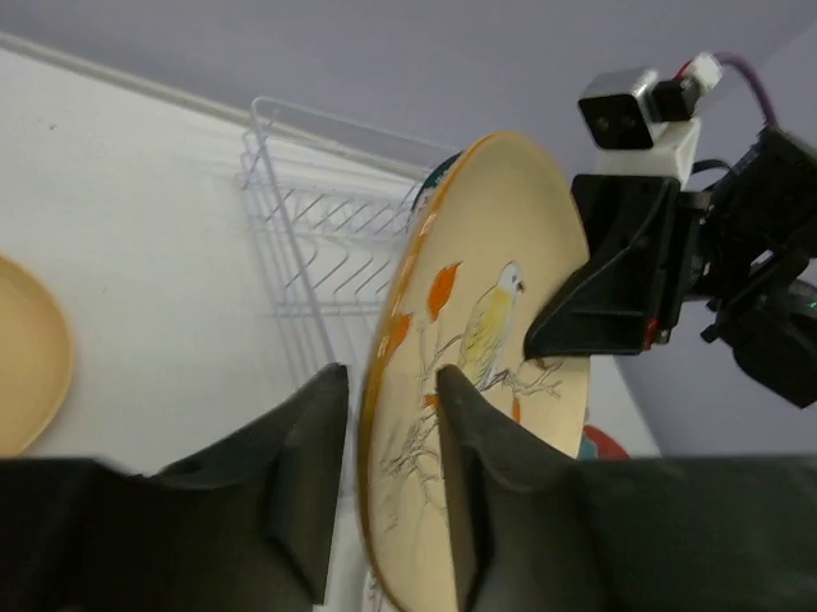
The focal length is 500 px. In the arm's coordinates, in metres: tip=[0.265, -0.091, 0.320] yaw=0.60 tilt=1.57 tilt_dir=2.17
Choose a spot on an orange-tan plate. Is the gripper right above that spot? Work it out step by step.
Orange-tan plate: pixel (35, 337)
Spot straight below the gripper: (392, 367)
Error right in the image ≈ -0.139 m
Error up in the image ≈ 0.139 m
Image right, in the arm's axes = (cos(yaw), sin(yaw)) = (cos(0.60), sin(0.60)) = (0.825, 0.565)
Image up, in the arm's axes = (-sin(yaw), cos(yaw)) = (-0.565, 0.825)
Move = error right × image right + error up × image up = -0.139 × (0.825, 0.565) + 0.139 × (-0.565, 0.825) = (-0.193, 0.036) m
Target = tip + move = (0.265, -0.091) + (-0.193, 0.036) = (0.072, -0.055) m
Length of the move = √((-0.193)² + 0.036²) = 0.196 m
Lined up (within 0.02 m)? 0.196 ≥ 0.02, so no
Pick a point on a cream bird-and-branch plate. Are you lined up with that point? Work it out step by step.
Cream bird-and-branch plate: pixel (498, 241)
Spot straight below the gripper: (392, 367)
Error right in the image ≈ 0.043 m
Error up in the image ≈ 0.071 m
Image right, in the arm's axes = (cos(yaw), sin(yaw)) = (cos(0.60), sin(0.60)) = (0.825, 0.565)
Image up, in the arm's axes = (-sin(yaw), cos(yaw)) = (-0.565, 0.825)
Move = error right × image right + error up × image up = 0.043 × (0.825, 0.565) + 0.071 × (-0.565, 0.825) = (-0.005, 0.083) m
Target = tip + move = (0.265, -0.091) + (-0.005, 0.083) = (0.260, -0.008) m
Length of the move = √((-0.005)² + 0.083²) = 0.083 m
Lined up (within 0.02 m)? 0.083 ≥ 0.02, so no
